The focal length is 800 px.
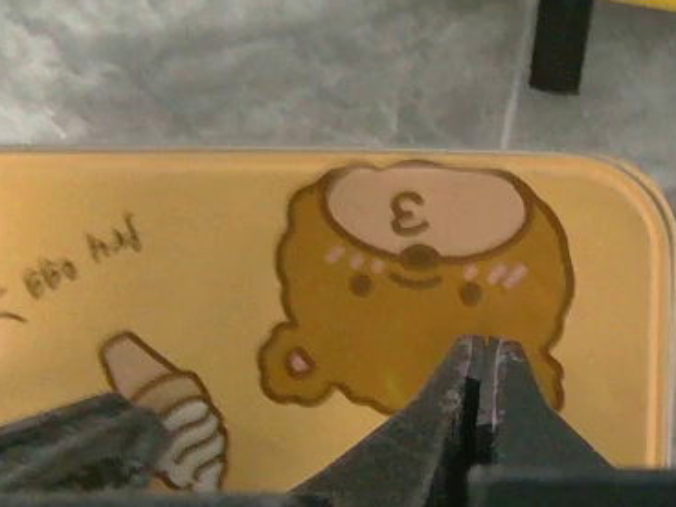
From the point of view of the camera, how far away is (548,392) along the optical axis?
15.0cm

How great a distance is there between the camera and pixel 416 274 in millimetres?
157

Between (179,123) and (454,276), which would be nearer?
(454,276)

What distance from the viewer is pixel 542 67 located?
189mm

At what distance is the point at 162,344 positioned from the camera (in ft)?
0.57

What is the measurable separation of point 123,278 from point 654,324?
107 millimetres

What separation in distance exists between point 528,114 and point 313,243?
86mm

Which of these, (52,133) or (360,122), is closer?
(360,122)

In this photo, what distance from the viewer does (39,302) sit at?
7.11 inches

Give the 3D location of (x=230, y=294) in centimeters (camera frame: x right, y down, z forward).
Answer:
(-2.0, 0.8, 16.9)

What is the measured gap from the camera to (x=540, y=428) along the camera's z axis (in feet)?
0.31

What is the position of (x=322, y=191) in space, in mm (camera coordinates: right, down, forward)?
(-2, -12, 161)

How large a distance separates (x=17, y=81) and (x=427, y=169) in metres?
0.15

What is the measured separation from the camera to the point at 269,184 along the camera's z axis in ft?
0.54

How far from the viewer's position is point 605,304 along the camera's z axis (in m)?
0.15

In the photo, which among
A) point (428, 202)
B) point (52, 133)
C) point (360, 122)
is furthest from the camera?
point (52, 133)

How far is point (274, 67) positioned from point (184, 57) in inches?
1.05

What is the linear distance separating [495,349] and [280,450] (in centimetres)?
5.7

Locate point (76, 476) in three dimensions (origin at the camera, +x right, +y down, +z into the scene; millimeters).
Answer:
(-44, 38, 150)

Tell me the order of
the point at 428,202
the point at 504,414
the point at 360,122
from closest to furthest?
the point at 504,414 → the point at 428,202 → the point at 360,122

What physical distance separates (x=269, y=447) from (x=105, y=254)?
0.05 m

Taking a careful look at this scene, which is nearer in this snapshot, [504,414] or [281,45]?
[504,414]

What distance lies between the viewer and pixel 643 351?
0.471 feet
